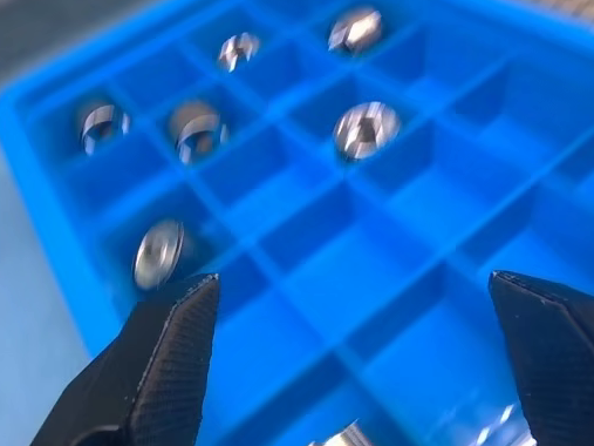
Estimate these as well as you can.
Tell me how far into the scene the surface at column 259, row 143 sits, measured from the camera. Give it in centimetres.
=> Approximately 23.9 centimetres.
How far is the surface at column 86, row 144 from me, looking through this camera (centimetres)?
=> Approximately 27.5 centimetres.
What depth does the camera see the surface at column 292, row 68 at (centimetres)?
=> Approximately 28.4 centimetres.
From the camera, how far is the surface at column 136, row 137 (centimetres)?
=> Approximately 25.9 centimetres.
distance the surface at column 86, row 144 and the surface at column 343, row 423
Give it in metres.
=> Approximately 0.218 metres.
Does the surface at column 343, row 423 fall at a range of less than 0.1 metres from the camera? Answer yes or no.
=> No.
